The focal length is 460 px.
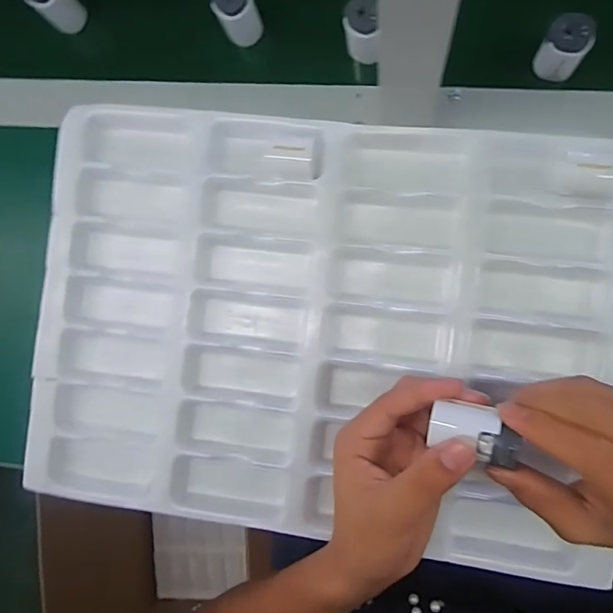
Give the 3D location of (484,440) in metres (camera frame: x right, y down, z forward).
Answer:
(0.094, 0.071, 0.237)

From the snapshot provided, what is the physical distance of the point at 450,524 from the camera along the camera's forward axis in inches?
12.87

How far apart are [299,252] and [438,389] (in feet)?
0.52

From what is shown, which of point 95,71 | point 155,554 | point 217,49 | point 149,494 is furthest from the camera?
point 155,554

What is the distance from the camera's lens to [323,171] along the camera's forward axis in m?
0.36

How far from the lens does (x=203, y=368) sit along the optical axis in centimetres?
38.1

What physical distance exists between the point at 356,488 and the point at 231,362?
0.503ft

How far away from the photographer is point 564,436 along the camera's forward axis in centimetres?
22.2

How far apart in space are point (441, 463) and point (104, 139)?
0.35 m

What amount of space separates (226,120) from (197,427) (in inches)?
9.61

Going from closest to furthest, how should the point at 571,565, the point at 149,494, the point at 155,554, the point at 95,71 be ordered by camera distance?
the point at 571,565, the point at 149,494, the point at 95,71, the point at 155,554

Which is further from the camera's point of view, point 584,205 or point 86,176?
point 86,176

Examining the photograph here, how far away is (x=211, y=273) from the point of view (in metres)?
0.38

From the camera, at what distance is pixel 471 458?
23.1 centimetres

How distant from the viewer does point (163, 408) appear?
1.220 feet

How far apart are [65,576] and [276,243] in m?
0.80

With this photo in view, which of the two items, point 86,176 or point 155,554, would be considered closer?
point 86,176

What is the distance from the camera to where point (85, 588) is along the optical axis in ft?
2.72

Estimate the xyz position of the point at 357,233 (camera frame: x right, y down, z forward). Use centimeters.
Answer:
(4.0, -5.6, 36.2)

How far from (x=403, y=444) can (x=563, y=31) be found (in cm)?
30.7

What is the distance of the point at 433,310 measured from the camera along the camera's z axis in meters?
0.35

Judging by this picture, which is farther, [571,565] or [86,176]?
[86,176]

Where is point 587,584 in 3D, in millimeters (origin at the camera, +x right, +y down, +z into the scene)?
(199, 197, 310)
